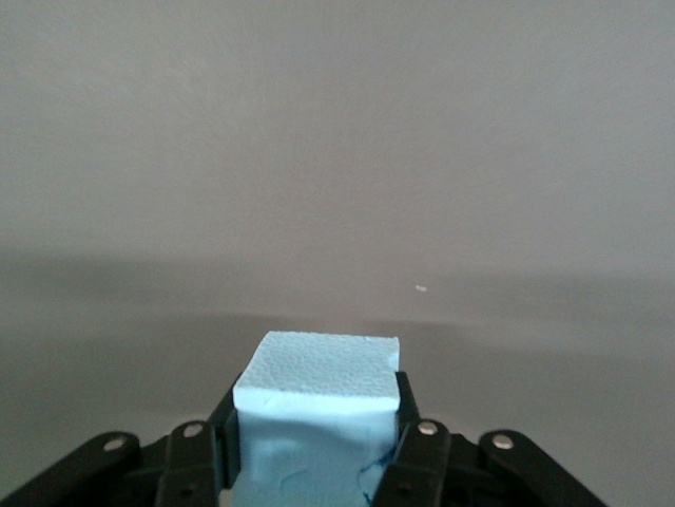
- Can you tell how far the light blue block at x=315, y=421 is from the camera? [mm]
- 132mm
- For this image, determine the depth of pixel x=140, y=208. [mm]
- 273mm
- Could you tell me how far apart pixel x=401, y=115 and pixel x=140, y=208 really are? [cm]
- 18.3cm
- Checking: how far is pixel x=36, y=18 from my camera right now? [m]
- 0.250m
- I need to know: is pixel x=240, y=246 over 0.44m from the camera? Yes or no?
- no
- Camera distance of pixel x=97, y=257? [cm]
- 28.0cm
